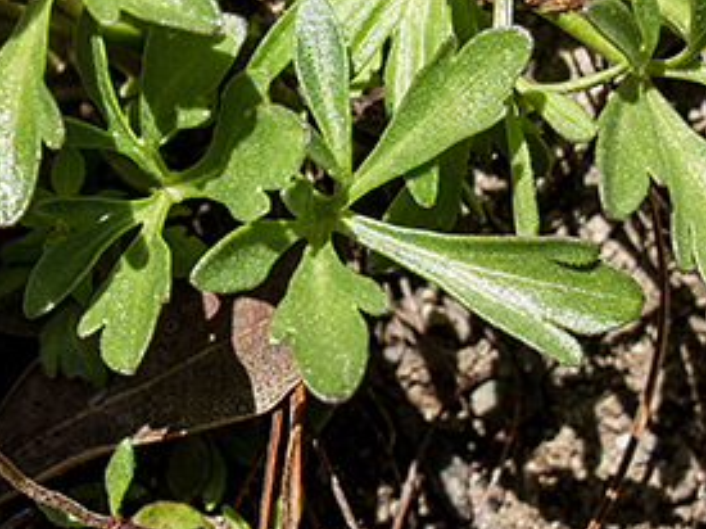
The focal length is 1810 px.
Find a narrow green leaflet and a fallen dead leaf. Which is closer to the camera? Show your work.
Narrow green leaflet: pixel (517, 281), depth ≈ 14.1 cm
Fallen dead leaf: pixel (157, 396), depth ≈ 17.2 cm
Compare the depths: 14.1 < 17.2
Answer: narrow green leaflet
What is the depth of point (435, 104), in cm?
14.1
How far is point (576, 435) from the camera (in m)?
0.19
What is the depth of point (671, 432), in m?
0.19
